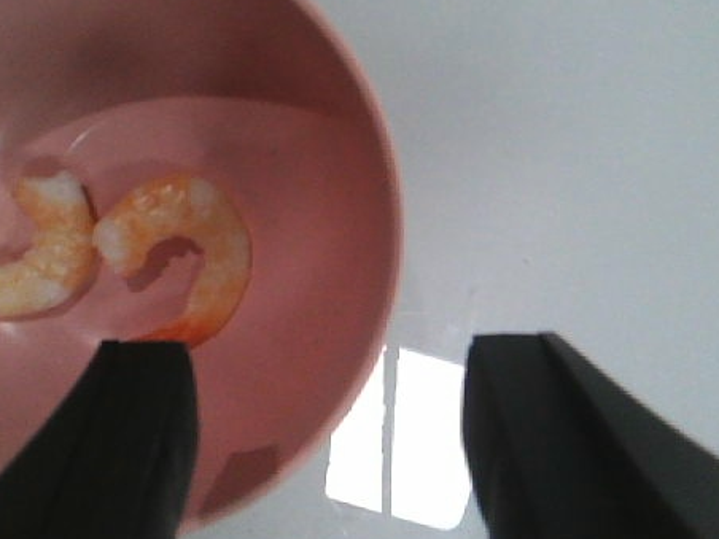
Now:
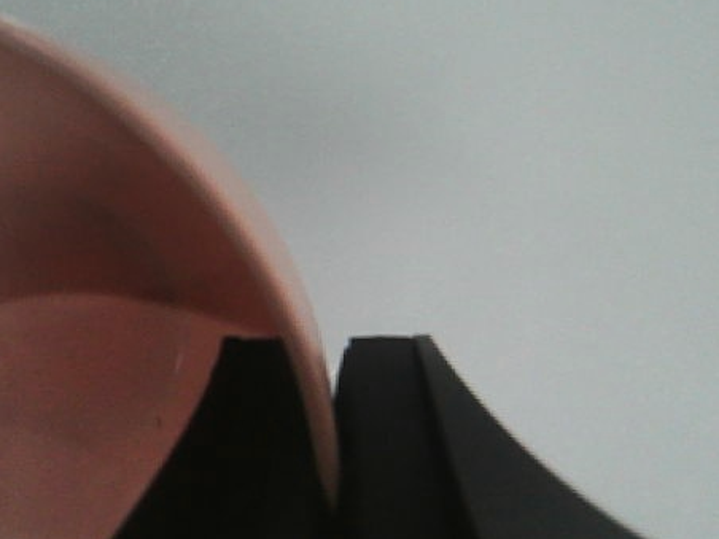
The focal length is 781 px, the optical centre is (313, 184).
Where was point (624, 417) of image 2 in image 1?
out of view
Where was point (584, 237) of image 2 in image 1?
out of view
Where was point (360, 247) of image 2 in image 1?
[594, 178]
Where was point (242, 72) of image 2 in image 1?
out of view
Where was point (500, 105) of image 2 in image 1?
out of view
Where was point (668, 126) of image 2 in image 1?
out of view
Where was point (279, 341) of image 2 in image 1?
on the gripper
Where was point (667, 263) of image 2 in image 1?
out of view
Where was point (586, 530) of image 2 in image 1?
on the gripper
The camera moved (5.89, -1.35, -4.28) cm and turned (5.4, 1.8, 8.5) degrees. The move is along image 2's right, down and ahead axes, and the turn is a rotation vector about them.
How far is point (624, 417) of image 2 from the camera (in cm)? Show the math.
Same point in image 1: out of view, so can't triangulate
Estimated depth ≈ 27.5 cm
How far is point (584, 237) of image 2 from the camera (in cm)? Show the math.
Same point in image 1: out of view, so can't triangulate
Estimated depth ≈ 27.8 cm
